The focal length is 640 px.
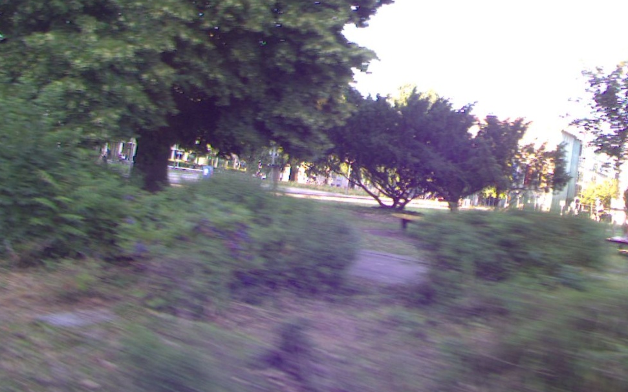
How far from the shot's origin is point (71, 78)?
10.2 metres

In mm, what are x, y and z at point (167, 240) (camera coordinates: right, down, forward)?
(-1420, 429, 6541)

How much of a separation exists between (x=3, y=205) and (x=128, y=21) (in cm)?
490

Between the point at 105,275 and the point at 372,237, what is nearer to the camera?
the point at 105,275

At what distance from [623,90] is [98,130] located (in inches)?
695

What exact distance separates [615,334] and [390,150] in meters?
19.6

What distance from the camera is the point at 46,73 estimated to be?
10039 millimetres

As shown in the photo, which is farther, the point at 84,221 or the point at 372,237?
the point at 372,237

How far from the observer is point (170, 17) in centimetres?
1122

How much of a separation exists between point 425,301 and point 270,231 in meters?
1.79

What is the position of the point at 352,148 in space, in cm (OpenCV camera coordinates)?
(154, -181, 2501)

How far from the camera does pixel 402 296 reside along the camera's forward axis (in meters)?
6.78

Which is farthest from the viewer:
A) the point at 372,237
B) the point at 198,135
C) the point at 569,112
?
the point at 569,112

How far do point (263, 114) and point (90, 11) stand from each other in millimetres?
3900

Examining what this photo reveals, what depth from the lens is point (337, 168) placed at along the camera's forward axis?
2698 centimetres

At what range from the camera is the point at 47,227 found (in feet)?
23.0

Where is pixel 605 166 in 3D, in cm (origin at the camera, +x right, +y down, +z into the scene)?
(1039, -102, 2170)

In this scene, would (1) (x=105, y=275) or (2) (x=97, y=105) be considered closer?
(1) (x=105, y=275)

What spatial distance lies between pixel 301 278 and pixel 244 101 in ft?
25.8

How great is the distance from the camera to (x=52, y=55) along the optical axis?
9.74 m

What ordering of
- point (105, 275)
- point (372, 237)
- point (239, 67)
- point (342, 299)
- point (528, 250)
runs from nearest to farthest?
point (528, 250) < point (342, 299) < point (105, 275) < point (239, 67) < point (372, 237)

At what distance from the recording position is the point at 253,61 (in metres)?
13.1

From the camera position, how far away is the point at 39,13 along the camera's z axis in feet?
34.5
